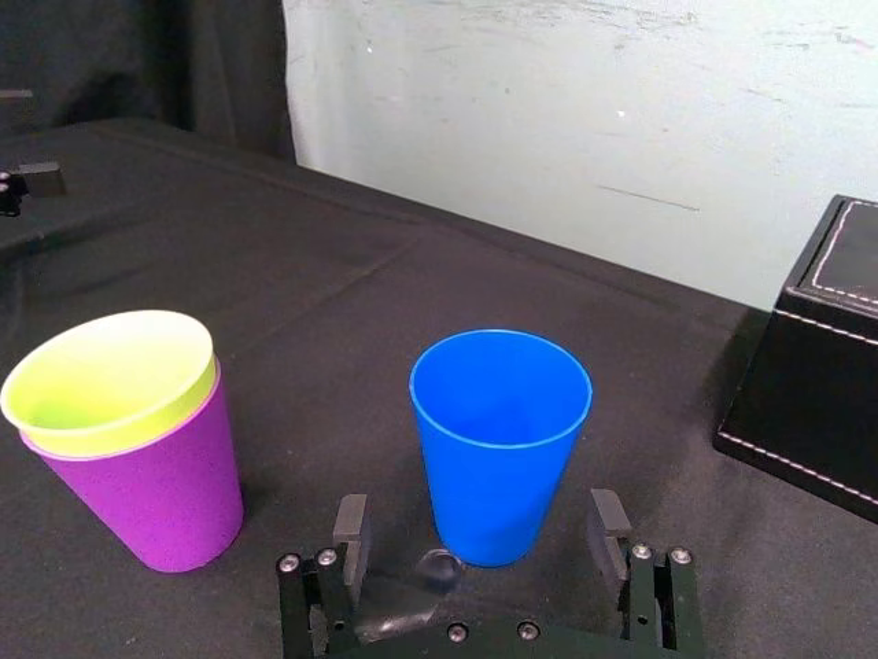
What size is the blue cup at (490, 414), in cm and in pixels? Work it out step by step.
Real size: about 8.9 cm
Endpoints: (440, 535), (524, 334)
Apparent size = sqrt((524 - 440)^2 + (535 - 334)^2) = 218 px
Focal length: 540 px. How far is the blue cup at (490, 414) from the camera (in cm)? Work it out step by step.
Depth = focal length * real size / apparent size = 540 * 8.9 / 218 = 22.0 cm
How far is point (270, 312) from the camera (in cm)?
37.0
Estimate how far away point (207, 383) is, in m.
0.182
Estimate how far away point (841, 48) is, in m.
0.470
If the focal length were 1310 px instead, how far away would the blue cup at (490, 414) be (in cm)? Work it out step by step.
Depth = focal length * real size / apparent size = 1310 * 8.9 / 218 = 53.5 cm
